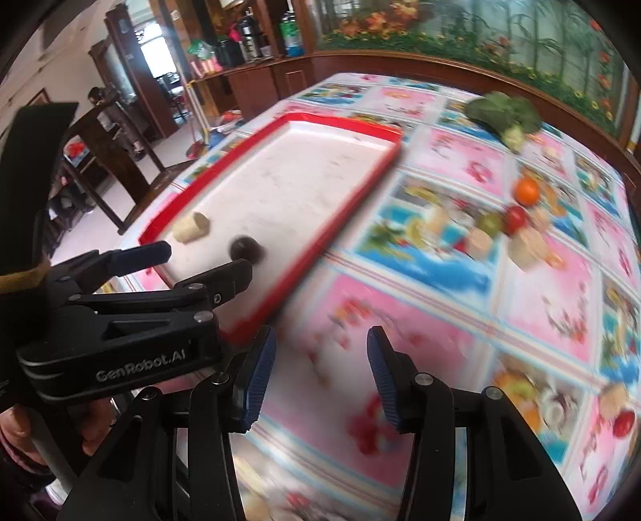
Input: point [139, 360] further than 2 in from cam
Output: yep
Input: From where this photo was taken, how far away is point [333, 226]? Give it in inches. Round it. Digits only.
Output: 8
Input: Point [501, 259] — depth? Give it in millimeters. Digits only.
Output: 179
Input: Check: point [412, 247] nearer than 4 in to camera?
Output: nope
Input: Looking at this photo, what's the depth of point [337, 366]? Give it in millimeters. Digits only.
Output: 161
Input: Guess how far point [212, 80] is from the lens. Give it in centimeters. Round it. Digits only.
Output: 144
